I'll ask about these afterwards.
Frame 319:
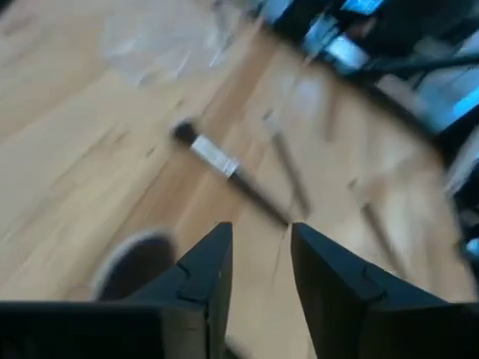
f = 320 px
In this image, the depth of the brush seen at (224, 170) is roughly 12.4 inches.
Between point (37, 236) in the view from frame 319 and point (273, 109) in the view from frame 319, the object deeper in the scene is point (273, 109) in the view from frame 319.
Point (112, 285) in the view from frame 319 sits 8.0 inches from the camera.
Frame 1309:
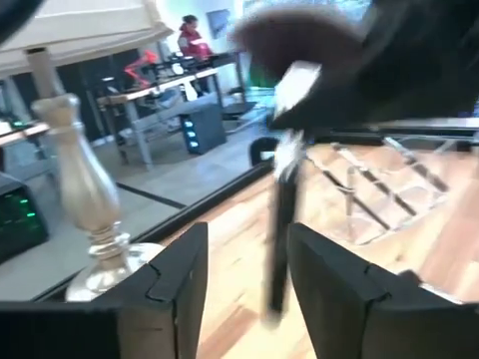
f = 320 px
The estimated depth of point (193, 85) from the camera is 158.9 inches.
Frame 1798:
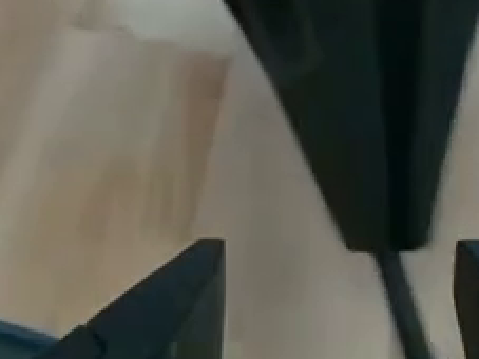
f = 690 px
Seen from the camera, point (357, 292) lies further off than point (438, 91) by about 1.4 inches.
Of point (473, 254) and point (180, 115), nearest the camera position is point (473, 254).
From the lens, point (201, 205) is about 6.3 inches away.
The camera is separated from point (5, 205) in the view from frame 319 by 7.9 inches.
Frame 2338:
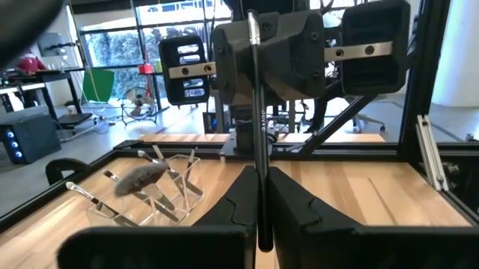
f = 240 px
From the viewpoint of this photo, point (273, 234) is 3.6 inches away.
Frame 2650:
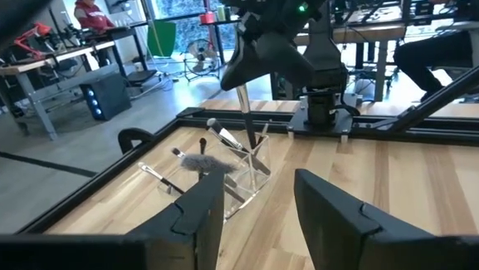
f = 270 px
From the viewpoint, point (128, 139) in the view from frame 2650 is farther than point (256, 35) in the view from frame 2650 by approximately 13.9 inches.
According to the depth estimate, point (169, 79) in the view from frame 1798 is 7.1 inches from the camera.
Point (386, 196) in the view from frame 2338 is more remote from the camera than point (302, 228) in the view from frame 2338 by 14.6 inches.
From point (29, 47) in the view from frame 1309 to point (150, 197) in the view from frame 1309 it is 110.7 inches.
